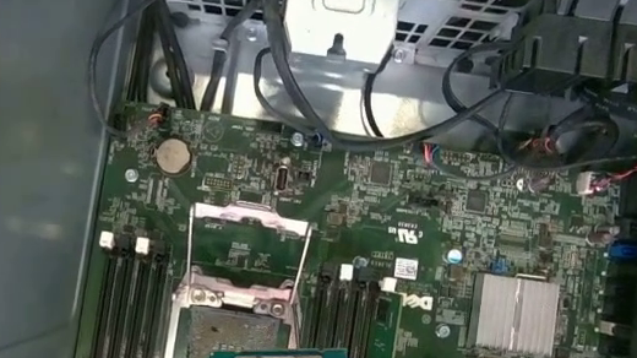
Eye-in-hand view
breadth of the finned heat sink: 4.7 centimeters
